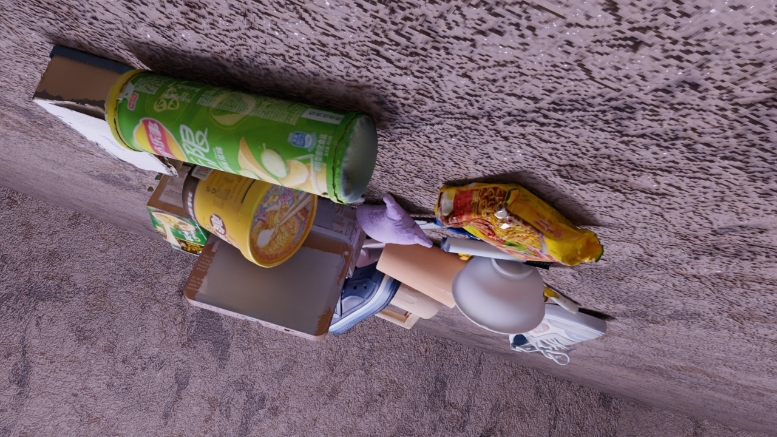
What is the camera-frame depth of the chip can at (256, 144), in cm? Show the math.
Edges: (104, 109), (375, 164)
Actual size parallel to the image plane ≈ 22.5 cm
Size in pixels = √((375 - 104)² + (164 - 109)²) = 277 px
Focal length ≈ 560 px
Depth = focal length · actual size / size in pixels = 560 · 22.5 / 277 = 45.5 cm
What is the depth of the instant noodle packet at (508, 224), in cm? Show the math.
Edges: (441, 188), (600, 258)
Actual size parallel to the image plane ≈ 16.0 cm
Size in pixels = √((600 - 441)² + (258 - 188)²) = 174 px
Depth = focal length · actual size / size in pixels = 560 · 16.0 / 174 = 51.5 cm
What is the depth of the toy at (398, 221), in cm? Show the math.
Edges: (383, 196), (431, 246)
Actual size parallel to the image plane ≈ 8.3 cm
Size in pixels = √((431 - 383)² + (246 - 196)²) = 69 px
Depth = focal length · actual size / size in pixels = 560 · 8.3 / 69 = 67.4 cm
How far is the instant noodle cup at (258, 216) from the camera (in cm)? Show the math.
Edges: (182, 194), (311, 228)
Actual size parallel to the image plane ≈ 15.3 cm
Size in pixels = √((311 - 182)² + (228 - 194)²) = 133 px
Depth = focal length · actual size / size in pixels = 560 · 15.3 / 133 = 64.4 cm
